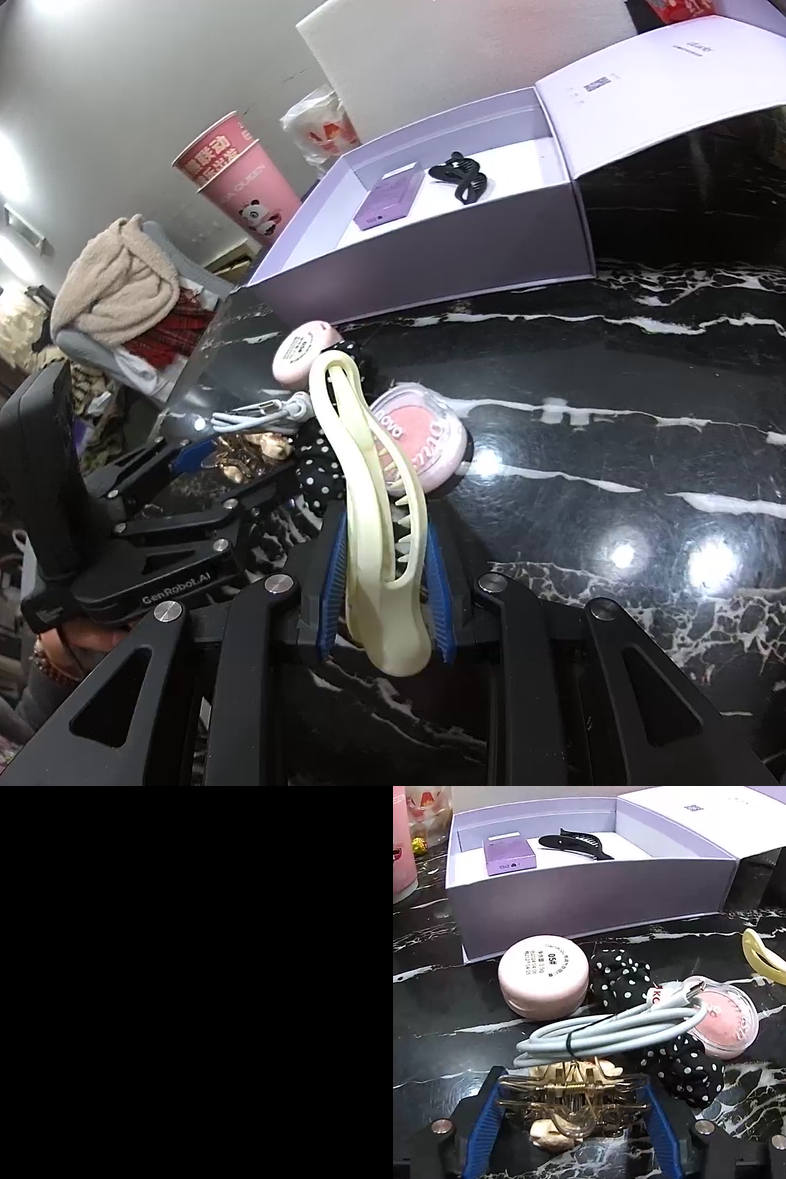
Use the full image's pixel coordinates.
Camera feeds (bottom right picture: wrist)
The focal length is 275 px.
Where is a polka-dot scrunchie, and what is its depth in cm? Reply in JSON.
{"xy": [683, 1062], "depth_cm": 11.1}
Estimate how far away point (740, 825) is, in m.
0.198
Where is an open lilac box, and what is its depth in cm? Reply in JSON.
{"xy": [594, 897], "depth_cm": 16.6}
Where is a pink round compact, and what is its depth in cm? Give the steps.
Pixel: (543, 975)
Edges: (498, 981), (588, 973)
Size in the image = sqrt((588 - 498)^2 + (981 - 973)^2) = 90 px
Real size ≈ 4.7 cm
Distance = focal length * real size / size in the image = 275 * 4.7 / 90 = 14.4 cm
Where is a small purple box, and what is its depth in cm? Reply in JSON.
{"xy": [509, 855], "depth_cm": 23.9}
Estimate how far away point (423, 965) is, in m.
0.173
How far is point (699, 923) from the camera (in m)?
0.208
